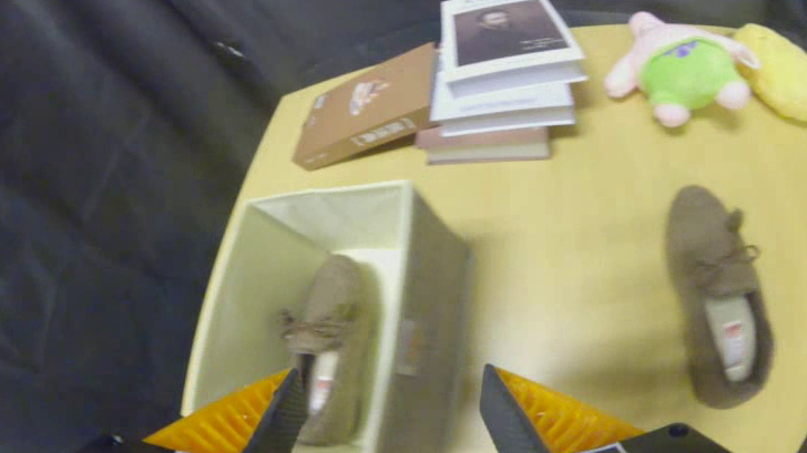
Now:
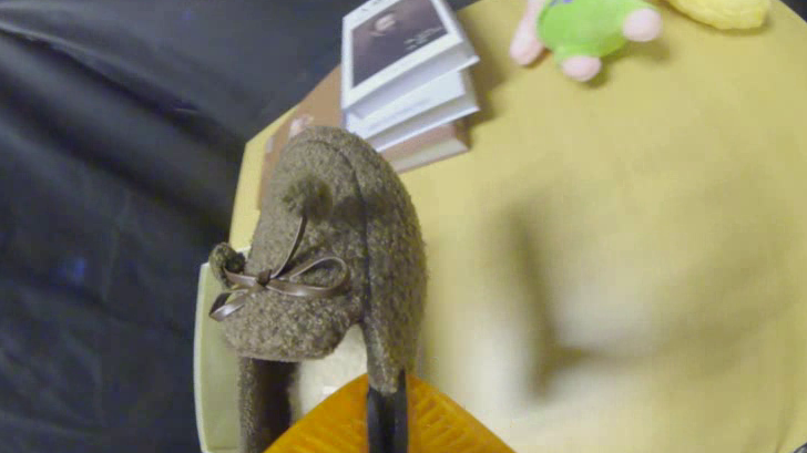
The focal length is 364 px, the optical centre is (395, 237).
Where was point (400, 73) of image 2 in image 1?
[513, 68]
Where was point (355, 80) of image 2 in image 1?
[459, 60]
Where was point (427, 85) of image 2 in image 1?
[532, 87]
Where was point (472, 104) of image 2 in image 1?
[569, 117]
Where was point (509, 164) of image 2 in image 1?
[583, 180]
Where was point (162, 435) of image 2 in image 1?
[105, 384]
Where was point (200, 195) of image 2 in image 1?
[216, 134]
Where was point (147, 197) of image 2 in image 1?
[164, 126]
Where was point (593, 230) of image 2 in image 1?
[651, 256]
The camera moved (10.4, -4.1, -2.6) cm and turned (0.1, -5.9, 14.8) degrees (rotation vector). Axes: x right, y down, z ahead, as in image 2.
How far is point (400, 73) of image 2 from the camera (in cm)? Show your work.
Same point in image 1: (513, 68)
Lens distortion: too large to triangulate
Depth ≈ 37.1 cm
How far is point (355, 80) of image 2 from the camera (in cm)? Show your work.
Same point in image 1: (459, 60)
Lens distortion: too large to triangulate
Depth ≈ 41.9 cm
